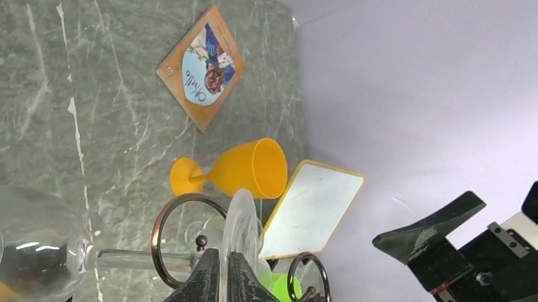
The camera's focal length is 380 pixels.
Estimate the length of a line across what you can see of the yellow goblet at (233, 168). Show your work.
Actual span ≈ 18.2 cm
Endpoints: (172, 168), (286, 168)
Span in pixels = 286 - 172 = 114 px
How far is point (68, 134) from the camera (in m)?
0.47
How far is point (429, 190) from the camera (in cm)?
80.4
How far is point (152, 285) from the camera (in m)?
0.56
